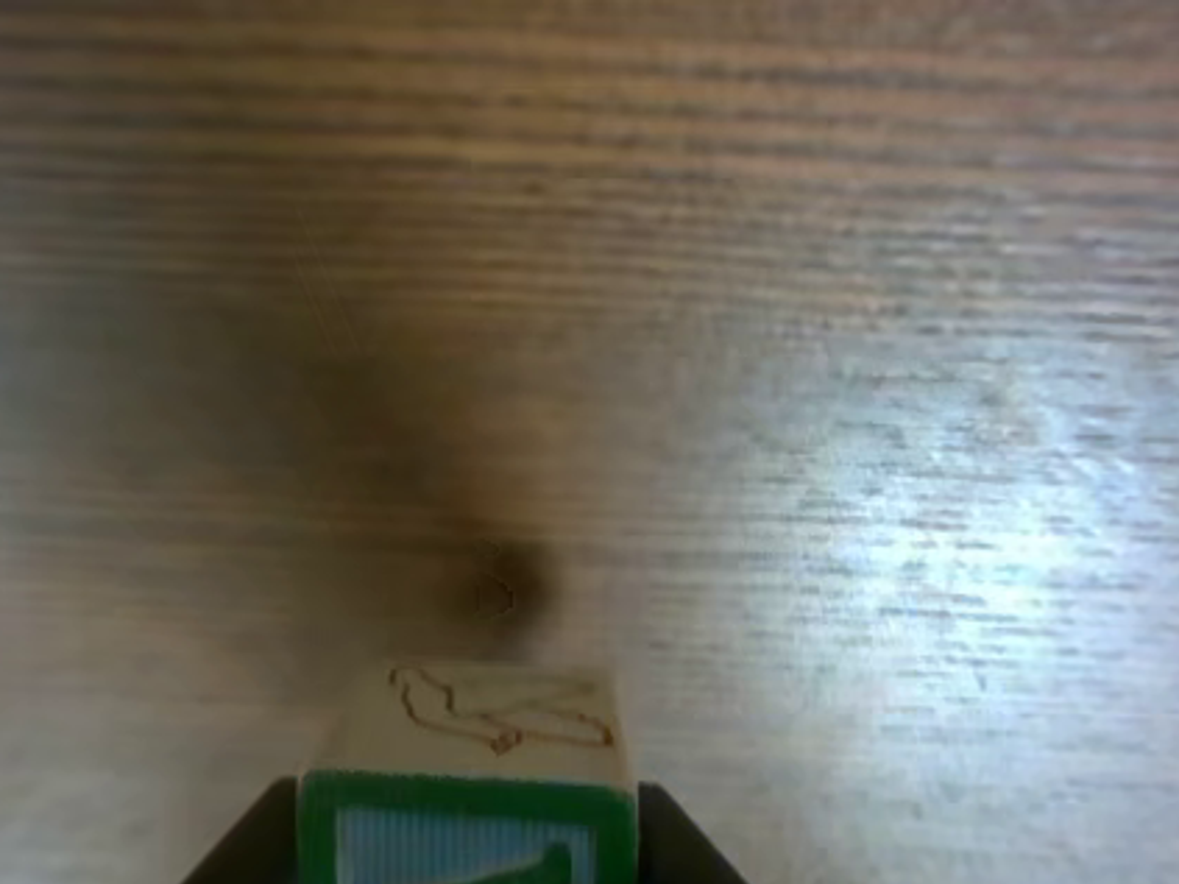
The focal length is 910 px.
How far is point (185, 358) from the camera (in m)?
0.098
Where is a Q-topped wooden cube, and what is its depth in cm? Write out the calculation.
Position in the image: (466, 796)
Edge pixels: (299, 832), (636, 832)
Size in pixels = 636 - 299 = 337 px
Physical size ≈ 2.9 cm
Distance = focal length * physical size / size in pixels = 910 * 2.9 / 337 = 7.8 cm
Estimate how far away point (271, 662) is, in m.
0.119
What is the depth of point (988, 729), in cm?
12.1
